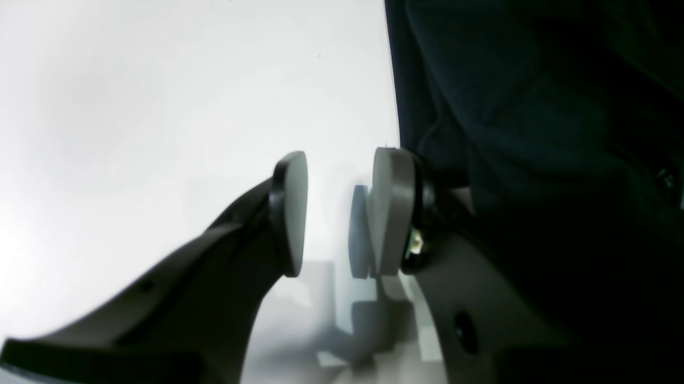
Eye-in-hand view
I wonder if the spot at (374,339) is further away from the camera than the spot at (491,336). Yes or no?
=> yes
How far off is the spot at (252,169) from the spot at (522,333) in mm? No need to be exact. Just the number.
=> 139
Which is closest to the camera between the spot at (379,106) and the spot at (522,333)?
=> spot at (522,333)
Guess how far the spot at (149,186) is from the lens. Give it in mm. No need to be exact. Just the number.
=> 153
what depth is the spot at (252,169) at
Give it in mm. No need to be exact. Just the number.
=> 159
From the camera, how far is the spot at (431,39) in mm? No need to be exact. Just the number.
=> 174
